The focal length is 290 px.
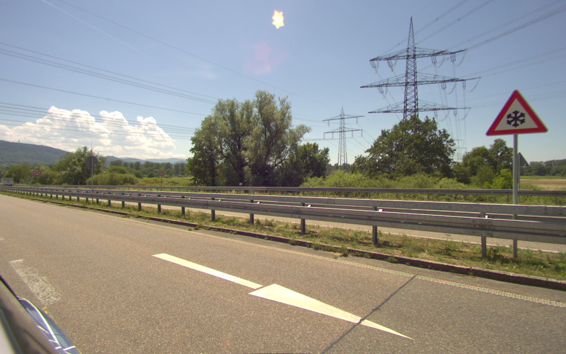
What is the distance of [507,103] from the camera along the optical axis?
5040 mm

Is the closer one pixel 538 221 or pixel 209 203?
pixel 538 221

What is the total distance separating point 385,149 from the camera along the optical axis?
4461 centimetres

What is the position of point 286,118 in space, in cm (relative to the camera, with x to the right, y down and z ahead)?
(121, -814, 4289)

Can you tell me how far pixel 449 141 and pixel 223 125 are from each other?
31697 mm

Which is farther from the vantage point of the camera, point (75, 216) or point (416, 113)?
point (416, 113)

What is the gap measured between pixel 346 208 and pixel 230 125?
37546mm

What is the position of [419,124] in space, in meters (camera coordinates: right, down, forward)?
(20.38, -7.32, 42.59)

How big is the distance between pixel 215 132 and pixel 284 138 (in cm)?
1101

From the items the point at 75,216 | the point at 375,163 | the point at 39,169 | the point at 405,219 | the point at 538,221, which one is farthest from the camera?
the point at 375,163

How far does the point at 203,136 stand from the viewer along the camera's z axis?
4117 cm

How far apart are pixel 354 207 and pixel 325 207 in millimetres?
799

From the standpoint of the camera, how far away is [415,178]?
3606cm

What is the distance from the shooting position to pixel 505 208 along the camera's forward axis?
13.8 meters

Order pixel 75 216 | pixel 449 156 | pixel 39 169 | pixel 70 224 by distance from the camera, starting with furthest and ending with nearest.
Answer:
pixel 449 156 → pixel 39 169 → pixel 75 216 → pixel 70 224

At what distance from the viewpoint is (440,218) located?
5417 mm

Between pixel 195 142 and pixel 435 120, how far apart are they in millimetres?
36546

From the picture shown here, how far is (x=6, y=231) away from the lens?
819cm

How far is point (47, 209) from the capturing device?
1440cm

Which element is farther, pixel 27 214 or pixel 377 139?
pixel 377 139

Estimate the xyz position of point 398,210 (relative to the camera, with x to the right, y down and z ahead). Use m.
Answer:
(2.64, 0.73, 6.50)

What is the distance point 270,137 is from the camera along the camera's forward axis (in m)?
40.4

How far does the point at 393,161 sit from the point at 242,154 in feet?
81.3
